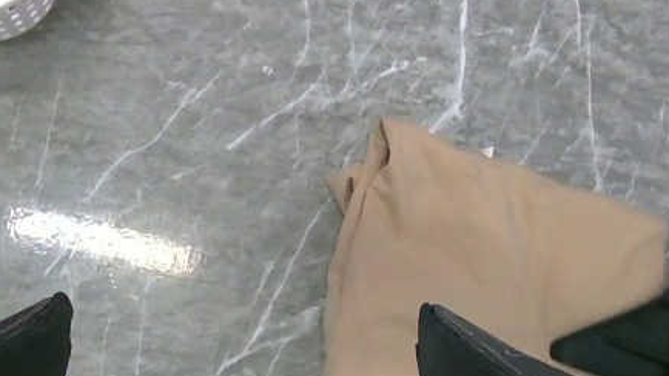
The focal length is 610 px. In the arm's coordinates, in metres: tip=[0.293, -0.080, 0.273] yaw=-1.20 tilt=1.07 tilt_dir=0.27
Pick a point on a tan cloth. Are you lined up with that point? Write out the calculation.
Tan cloth: pixel (537, 258)
Spot straight below the gripper: (189, 337)
Gap right in the image: about 0.236 m
Gap up in the image: about 0.057 m
Image right, in the arm's axes = (cos(yaw), sin(yaw)) = (cos(-1.20), sin(-1.20)) = (0.362, -0.932)
Image up, in the arm's axes = (-sin(yaw), cos(yaw)) = (0.932, 0.362)
Move = gap right * image right + gap up * image up = 0.236 * (0.362, -0.932) + 0.057 * (0.932, 0.362) = (0.139, -0.199) m
Target = tip + move = (0.293, -0.080) + (0.139, -0.199) = (0.432, -0.279) m
Length of the move = sqrt(0.139^2 + (-0.199)^2) = 0.243 m
Lined up (within 0.02 m)? 0.243 >= 0.02, so no
